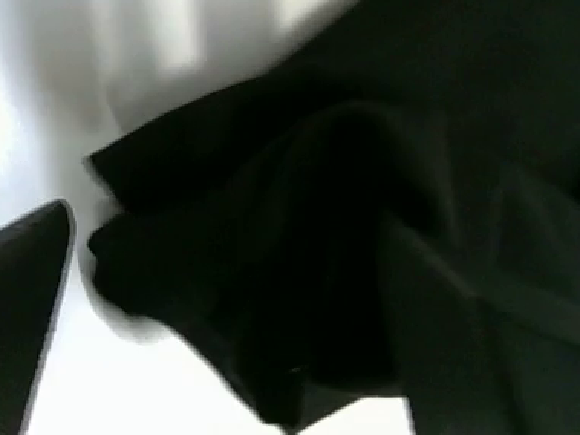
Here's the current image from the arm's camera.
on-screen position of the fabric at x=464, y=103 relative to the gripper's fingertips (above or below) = above
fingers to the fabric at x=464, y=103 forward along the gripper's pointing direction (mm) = 38
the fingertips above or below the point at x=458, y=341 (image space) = above
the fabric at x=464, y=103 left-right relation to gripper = right
